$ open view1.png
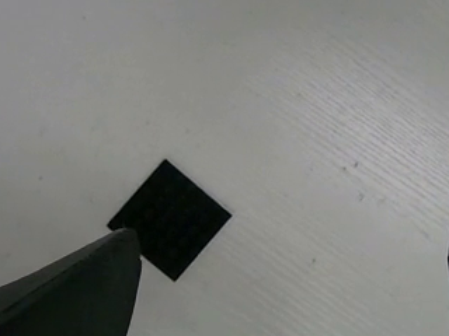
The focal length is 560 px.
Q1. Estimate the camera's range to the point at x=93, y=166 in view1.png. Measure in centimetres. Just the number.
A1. 31.0

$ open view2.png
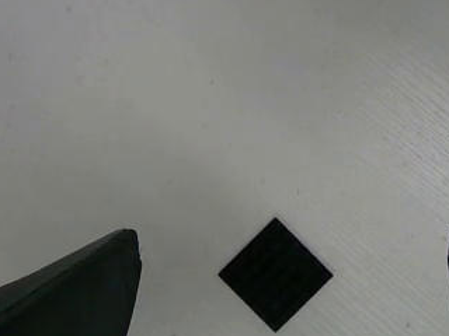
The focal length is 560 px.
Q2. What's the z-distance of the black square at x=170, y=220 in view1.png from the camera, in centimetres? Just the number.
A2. 30.8

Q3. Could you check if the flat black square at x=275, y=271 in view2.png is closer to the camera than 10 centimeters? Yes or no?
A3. no

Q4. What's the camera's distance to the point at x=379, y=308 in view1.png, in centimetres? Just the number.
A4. 30.5

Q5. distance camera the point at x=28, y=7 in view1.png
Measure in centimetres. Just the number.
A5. 31.1

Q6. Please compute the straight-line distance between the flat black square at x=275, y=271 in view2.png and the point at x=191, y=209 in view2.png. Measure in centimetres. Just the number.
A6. 6.1

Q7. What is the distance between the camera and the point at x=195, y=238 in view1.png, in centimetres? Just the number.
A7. 30.7

